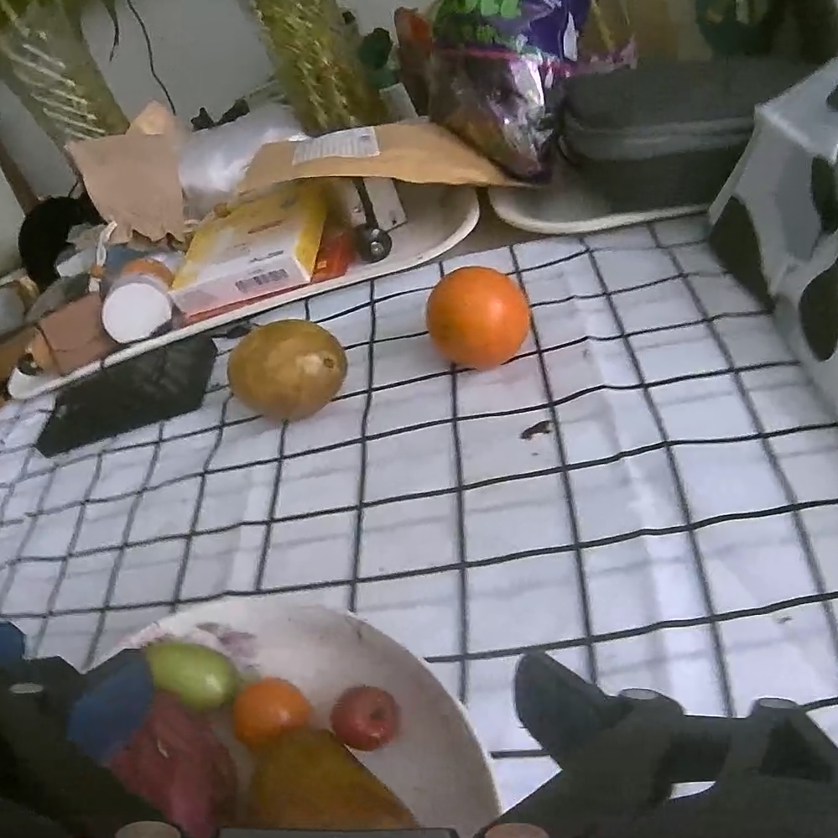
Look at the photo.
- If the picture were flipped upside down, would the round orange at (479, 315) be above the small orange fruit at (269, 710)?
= no
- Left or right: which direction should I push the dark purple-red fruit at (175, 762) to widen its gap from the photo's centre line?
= left
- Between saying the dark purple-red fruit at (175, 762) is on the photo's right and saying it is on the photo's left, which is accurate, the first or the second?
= the second
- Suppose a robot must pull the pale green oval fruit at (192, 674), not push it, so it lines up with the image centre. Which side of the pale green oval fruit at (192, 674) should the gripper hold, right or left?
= right
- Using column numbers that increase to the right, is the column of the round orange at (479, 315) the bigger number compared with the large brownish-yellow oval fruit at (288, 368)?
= yes
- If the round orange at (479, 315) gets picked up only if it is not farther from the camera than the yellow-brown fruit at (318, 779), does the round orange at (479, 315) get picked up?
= no
